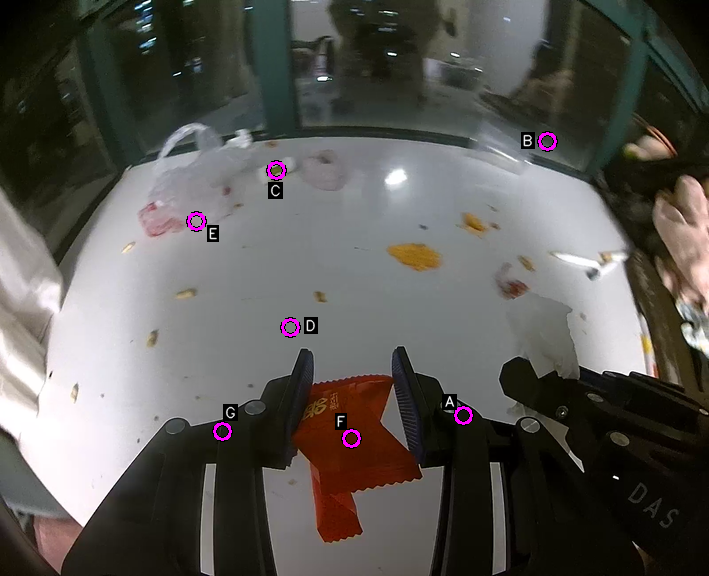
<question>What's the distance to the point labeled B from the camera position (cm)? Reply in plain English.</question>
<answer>The depth is 47.9 centimeters.</answer>
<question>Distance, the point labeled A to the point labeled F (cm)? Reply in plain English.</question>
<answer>approx 3.7 centimeters</answer>
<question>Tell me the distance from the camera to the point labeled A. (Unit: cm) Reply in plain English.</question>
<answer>Somewhere near 7.2 centimeters.</answer>
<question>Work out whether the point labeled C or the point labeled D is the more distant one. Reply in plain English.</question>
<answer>My answer is the point labeled C.</answer>
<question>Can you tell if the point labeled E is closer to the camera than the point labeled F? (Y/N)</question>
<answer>N</answer>
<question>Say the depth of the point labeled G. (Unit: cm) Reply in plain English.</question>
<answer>6.5 centimeters.</answer>
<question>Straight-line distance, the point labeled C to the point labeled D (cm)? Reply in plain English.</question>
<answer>28.3 centimeters</answer>
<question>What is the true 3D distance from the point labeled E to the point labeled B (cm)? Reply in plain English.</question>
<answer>Around 78.2 centimeters, point to point.</answer>
